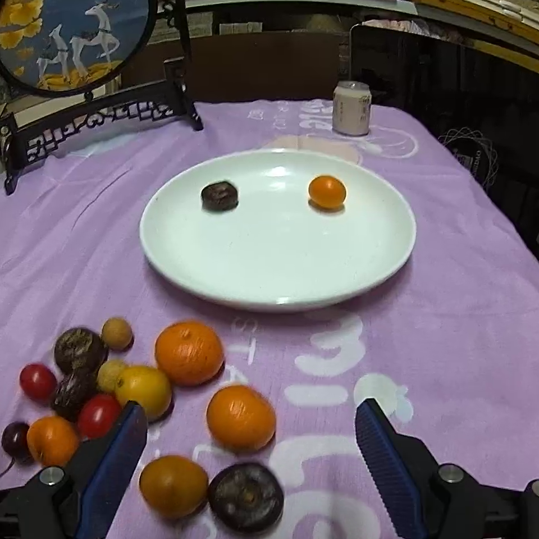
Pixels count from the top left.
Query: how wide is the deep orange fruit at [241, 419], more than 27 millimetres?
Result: yes
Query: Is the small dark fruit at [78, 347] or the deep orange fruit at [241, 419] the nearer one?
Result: the deep orange fruit
